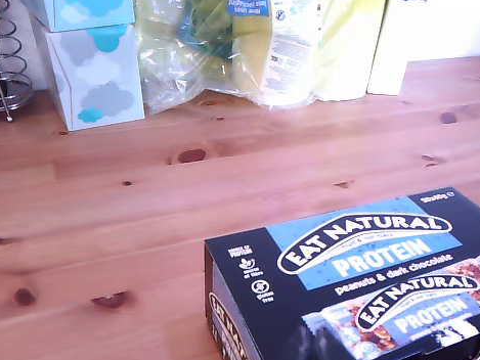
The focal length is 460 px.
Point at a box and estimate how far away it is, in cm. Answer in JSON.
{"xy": [61, 10], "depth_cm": 51.9}
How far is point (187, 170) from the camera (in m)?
0.56
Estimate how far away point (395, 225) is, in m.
0.37
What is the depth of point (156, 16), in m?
0.61
